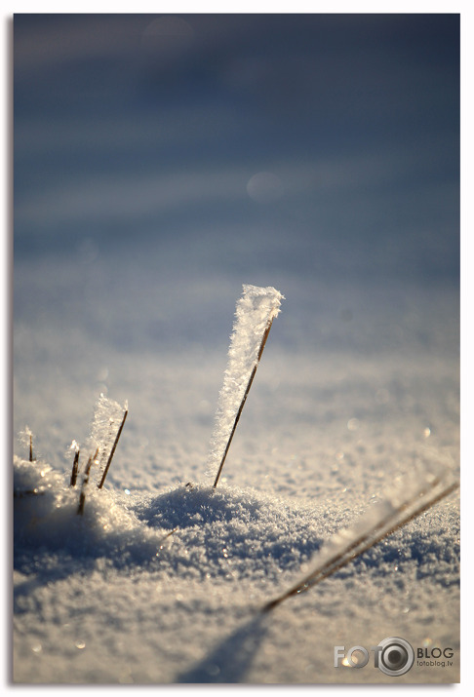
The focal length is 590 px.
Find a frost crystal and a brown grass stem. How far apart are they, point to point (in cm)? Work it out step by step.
Frost crystal: at (242, 361), depth ≈ 14.5 cm
Brown grass stem: at (365, 542), depth ≈ 13.4 cm
Difference in the image plane ≈ 5.0 cm
Depth difference = 14.5 − 13.4 = 1.1 cm
Straight-line distance = √(difference in the image plane² + depth difference²) = √(5.0² + 1.1²) = 5.1 cm
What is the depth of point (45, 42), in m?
0.164
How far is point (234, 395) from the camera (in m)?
0.146
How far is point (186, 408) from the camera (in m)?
0.215
